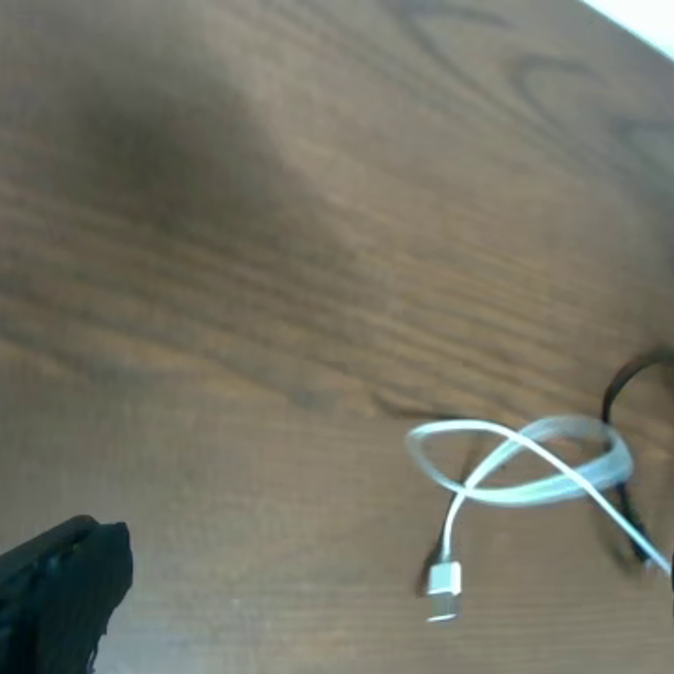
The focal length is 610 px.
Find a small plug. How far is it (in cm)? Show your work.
Location: (446, 570)
Edges: (443, 560), (443, 620)
Apparent span = 620 - 560 = 60 px
Physical span ~ 2.9 cm
Distance = focal length * physical span / apparent span = 610 * 2.9 / 60 = 29.5 cm
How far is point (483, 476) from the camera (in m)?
0.328
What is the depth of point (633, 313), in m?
0.427
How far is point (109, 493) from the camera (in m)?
0.232
